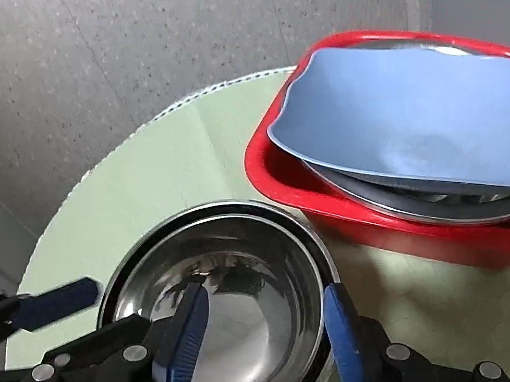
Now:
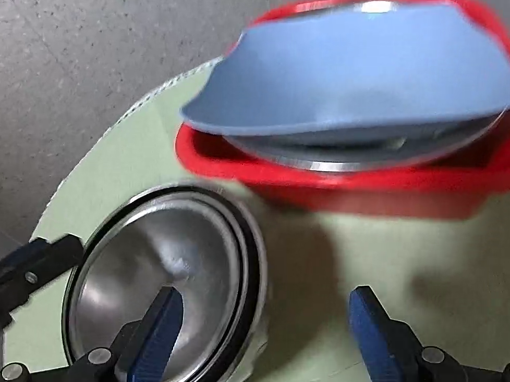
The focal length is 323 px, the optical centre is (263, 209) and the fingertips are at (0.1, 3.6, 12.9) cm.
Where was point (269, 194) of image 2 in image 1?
[323, 222]
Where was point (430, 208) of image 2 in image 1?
[473, 259]
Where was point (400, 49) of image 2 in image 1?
[462, 98]
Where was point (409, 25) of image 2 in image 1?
[473, 76]
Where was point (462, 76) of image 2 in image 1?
out of view
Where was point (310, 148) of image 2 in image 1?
[374, 186]
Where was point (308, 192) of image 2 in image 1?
[364, 228]
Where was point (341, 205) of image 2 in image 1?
[393, 243]
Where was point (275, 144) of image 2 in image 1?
[343, 177]
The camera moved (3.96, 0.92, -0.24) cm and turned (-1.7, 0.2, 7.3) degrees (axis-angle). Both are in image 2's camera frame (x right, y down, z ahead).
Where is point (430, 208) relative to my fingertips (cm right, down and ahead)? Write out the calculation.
Same point in image 1: (473, 259)
Lens distortion: too large to triangulate
Depth ≈ 17.5 cm
Right of the camera ≈ 10.0 cm
Down from the camera ≈ 0.0 cm
From the fingertips = (right, down, depth) - fingertips = (10.0, 0.0, 17.5) - (0.1, 3.6, 12.9) = (9.9, -3.6, 4.6) cm
Would the fingertips close on that exact spot? no
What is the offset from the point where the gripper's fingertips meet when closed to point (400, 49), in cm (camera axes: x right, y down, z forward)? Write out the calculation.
Same point in image 1: (462, 98)
Lens distortion: too large to triangulate
Depth ≈ 21.1 cm
Right of the camera ≈ 10.6 cm
Down from the camera ≈ -12.3 cm
From the fingertips = (right, down, depth) - fingertips = (10.6, -12.3, 21.1) - (0.1, 3.6, 12.9) = (10.5, -15.9, 8.2) cm
Would the fingertips close on that exact spot? no
